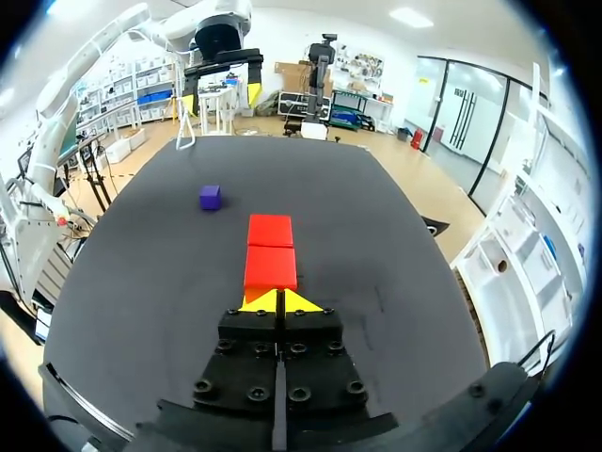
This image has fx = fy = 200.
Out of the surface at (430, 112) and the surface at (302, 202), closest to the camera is the surface at (302, 202).
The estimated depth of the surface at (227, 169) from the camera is 0.42 meters.
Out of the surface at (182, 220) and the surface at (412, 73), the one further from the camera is the surface at (412, 73).
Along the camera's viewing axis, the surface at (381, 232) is 0.32 meters out.
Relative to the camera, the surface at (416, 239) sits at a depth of 0.32 meters.
